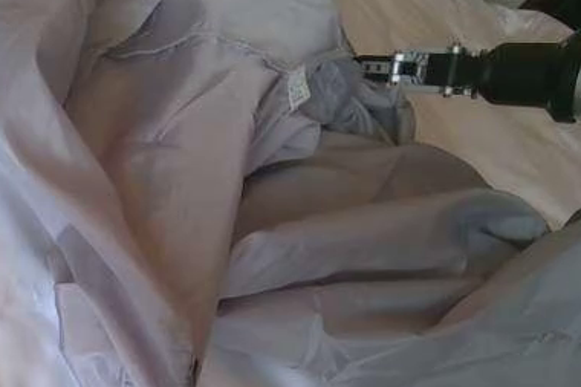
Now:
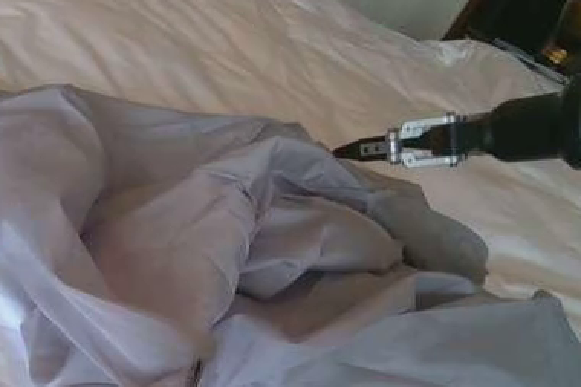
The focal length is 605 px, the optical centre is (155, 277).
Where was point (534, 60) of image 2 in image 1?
out of view
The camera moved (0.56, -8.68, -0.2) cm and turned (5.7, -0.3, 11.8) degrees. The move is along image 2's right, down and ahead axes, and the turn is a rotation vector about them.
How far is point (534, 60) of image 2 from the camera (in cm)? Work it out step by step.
Same point in image 1: out of view, so can't triangulate
Depth by eye ≈ 234.7 cm
